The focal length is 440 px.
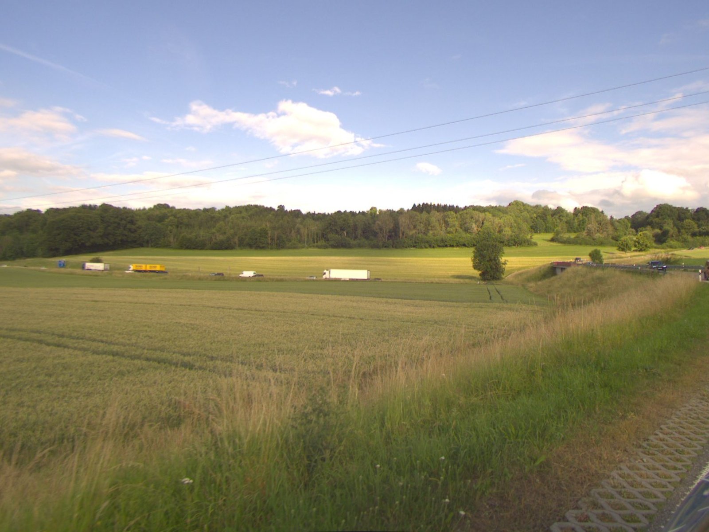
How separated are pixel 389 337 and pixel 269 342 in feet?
26.6

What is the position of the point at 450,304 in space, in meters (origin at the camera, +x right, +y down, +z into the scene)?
(13.03, 5.06, 59.20)

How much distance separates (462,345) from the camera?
26535 mm

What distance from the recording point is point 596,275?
77424 mm

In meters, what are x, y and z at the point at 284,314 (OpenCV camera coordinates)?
(-6.15, 4.09, 39.07)

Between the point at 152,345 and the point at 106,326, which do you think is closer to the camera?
the point at 152,345

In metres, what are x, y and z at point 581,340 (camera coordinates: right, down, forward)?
(4.83, 1.53, 9.27)

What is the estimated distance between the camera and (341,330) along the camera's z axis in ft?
102

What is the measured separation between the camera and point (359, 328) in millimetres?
33050

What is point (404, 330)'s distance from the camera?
31.8 m

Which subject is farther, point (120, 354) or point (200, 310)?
point (200, 310)

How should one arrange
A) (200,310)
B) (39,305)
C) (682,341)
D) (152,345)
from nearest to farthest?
(682,341)
(152,345)
(200,310)
(39,305)

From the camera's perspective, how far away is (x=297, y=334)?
29.1 metres

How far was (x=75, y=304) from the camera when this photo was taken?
44.9 metres

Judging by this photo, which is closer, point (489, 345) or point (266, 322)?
point (489, 345)

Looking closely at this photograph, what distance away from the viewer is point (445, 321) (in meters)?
38.8

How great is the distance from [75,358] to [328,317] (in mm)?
20588

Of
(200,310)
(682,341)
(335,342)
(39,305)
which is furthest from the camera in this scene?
(39,305)

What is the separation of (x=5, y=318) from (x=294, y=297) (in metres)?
36.4

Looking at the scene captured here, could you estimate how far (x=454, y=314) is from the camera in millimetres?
47007

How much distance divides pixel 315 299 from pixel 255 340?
34257mm

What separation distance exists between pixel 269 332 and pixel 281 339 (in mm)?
2547

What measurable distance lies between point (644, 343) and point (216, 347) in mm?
20031
